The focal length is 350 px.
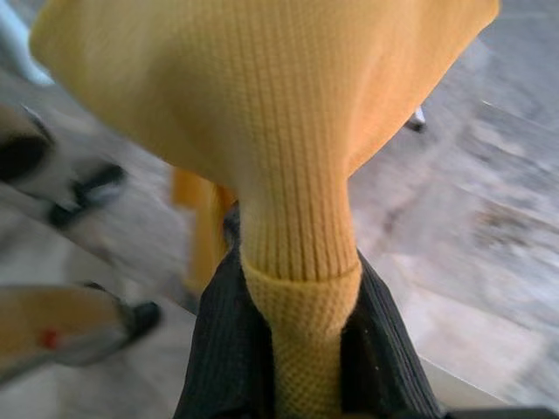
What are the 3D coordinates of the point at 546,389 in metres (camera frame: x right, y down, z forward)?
(0.665, 0.459, 0.880)

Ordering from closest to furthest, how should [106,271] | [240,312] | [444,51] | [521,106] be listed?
[240,312]
[444,51]
[106,271]
[521,106]

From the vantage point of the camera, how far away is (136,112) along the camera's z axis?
7.4 cm

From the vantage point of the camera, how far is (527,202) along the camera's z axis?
3.288ft

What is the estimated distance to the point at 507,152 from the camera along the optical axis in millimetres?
1032

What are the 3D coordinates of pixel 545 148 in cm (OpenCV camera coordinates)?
(80.0, -17.1, 105.7)

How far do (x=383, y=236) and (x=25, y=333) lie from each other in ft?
2.548

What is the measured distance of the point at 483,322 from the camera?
89.6 cm

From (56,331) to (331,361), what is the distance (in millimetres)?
372

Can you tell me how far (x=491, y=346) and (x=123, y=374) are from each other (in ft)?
2.932

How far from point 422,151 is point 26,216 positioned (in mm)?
1037

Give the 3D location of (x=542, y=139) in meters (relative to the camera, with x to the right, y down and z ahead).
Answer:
(0.796, -0.200, 1.063)

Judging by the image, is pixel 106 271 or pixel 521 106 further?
pixel 521 106

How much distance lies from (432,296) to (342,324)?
93.5 centimetres

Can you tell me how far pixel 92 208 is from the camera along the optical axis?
33.33 inches

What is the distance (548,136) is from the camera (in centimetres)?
107.0

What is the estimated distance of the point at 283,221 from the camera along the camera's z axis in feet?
0.186

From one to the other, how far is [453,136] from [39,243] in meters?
1.129

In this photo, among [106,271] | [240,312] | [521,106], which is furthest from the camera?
[521,106]

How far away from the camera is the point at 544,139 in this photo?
1.065 m

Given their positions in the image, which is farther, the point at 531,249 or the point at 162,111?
the point at 531,249

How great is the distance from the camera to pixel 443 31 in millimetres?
89

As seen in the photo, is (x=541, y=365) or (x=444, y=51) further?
(x=541, y=365)
